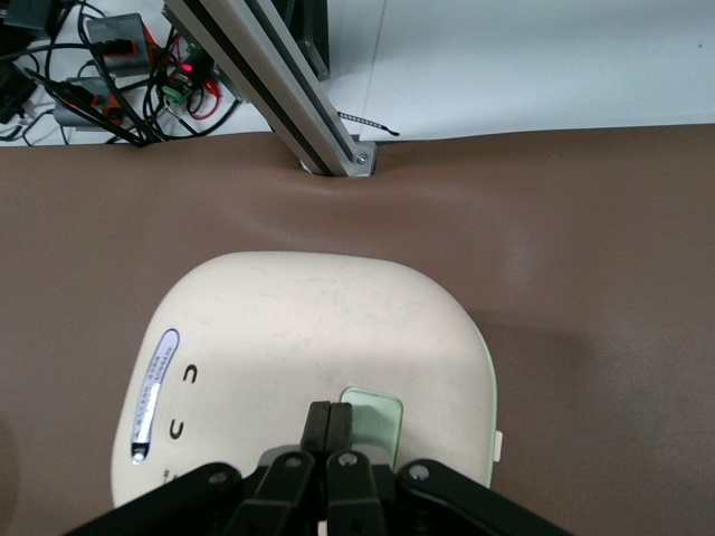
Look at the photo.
If I'm looking through this camera, how far away is the surface at (301,335)? Round it.
Roughly 20cm
If I'm looking through this camera, how far away is the small pale-green button near (372,419)? Round it.
Roughly 17cm
If I'm looking through this camera, how far away is the surface at (631,322)? Round it.
Roughly 33cm
If I'm looking through this camera, how far away is the surface at (308,472)? Round it.
Roughly 10cm
